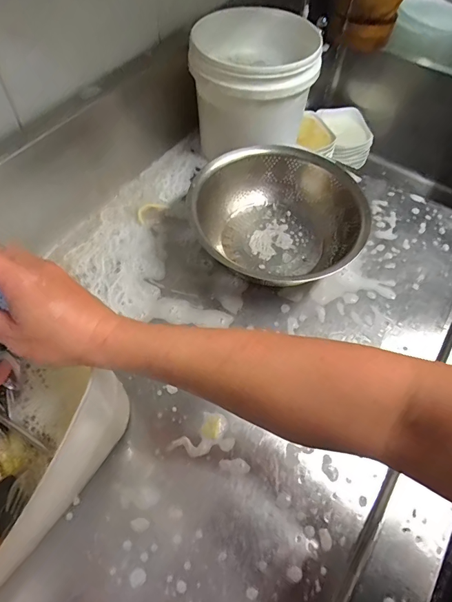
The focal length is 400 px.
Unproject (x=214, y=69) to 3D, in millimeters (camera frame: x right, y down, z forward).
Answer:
(-17, -355, 606)

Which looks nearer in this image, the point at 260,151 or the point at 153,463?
the point at 153,463

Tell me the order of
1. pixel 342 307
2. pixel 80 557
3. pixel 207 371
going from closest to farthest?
pixel 207 371
pixel 80 557
pixel 342 307

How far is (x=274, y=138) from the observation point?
69.9cm

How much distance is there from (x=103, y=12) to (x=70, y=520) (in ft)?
2.678

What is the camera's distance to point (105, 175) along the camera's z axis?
70.2 centimetres

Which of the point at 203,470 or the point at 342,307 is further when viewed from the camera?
the point at 342,307

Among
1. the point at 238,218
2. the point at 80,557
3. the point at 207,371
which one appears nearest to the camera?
the point at 207,371

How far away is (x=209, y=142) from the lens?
0.740 metres

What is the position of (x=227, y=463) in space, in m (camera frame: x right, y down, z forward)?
(0.001, 0.200, 0.484)

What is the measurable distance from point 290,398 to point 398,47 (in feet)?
4.463

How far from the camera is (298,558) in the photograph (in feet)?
1.428

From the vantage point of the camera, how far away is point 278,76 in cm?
58.4

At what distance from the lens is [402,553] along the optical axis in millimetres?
416

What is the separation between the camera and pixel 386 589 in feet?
1.319

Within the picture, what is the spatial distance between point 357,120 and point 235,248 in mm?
766

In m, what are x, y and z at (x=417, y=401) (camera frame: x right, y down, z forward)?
(0.126, 0.066, 0.260)

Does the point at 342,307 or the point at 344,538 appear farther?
the point at 342,307

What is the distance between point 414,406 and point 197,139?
2.267 ft

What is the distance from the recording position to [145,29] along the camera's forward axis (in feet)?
2.294

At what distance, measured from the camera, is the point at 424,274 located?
663 millimetres

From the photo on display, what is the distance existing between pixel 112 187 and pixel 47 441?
1.530 feet

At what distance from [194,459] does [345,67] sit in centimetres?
120.8
